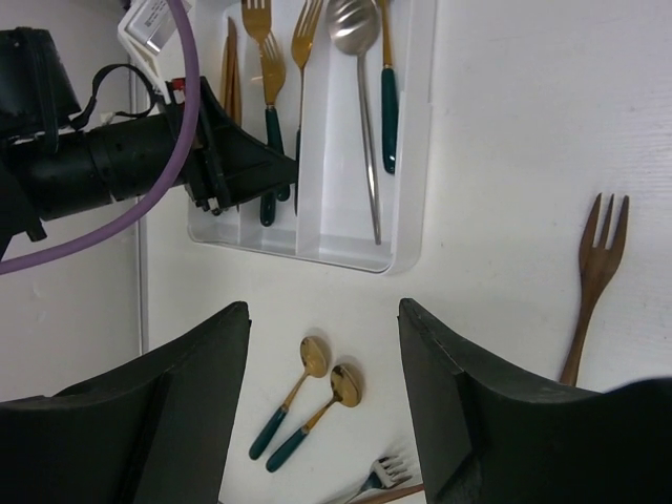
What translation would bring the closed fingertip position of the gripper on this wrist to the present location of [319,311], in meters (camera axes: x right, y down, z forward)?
(-0.013, 0.036, 0.259)

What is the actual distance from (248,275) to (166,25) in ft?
0.865

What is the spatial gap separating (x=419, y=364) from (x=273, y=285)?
347 millimetres

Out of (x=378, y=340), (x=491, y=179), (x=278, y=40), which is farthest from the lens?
(x=278, y=40)

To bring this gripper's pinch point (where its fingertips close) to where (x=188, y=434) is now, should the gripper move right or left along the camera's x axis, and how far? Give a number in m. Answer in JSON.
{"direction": "left", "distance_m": 0.027}

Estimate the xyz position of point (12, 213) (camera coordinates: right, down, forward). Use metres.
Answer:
(-0.201, -0.025, 0.253)

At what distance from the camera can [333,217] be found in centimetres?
38.3

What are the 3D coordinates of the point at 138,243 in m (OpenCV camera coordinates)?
(-0.308, -0.018, 0.636)

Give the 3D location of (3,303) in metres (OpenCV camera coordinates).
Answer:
(-0.473, 0.069, 0.579)

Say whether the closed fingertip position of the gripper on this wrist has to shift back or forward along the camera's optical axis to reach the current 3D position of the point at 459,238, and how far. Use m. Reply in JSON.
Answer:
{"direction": "forward", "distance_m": 0.168}

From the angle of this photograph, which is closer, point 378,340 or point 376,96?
point 376,96

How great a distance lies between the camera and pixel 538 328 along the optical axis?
28.7 centimetres

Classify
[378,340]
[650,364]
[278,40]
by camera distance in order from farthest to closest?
[278,40]
[378,340]
[650,364]

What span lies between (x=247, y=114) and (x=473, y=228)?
26.7 cm

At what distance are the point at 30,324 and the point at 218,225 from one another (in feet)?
1.200

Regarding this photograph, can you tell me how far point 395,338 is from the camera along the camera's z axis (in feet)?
1.177

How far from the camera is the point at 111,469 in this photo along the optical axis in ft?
0.201

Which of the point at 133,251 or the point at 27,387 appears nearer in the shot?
the point at 27,387

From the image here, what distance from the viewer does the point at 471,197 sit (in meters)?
0.309

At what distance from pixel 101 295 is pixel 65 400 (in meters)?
0.715

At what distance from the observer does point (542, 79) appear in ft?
0.900

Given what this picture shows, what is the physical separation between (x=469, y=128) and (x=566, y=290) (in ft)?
0.437

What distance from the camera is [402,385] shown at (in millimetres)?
357

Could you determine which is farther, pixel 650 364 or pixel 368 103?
pixel 368 103

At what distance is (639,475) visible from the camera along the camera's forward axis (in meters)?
0.035

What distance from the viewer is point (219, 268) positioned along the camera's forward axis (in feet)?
1.642

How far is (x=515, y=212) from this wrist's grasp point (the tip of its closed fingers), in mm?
199
